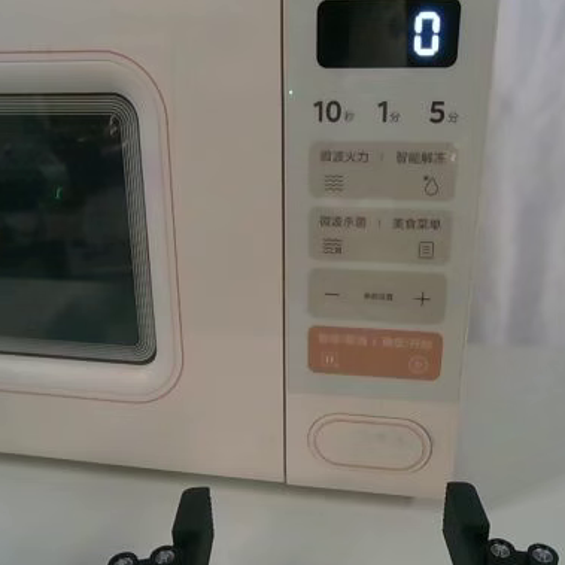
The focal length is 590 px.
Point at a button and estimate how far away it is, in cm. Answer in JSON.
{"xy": [342, 439], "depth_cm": 27.8}
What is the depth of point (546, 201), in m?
0.528
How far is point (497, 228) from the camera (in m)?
0.543
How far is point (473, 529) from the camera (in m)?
0.151
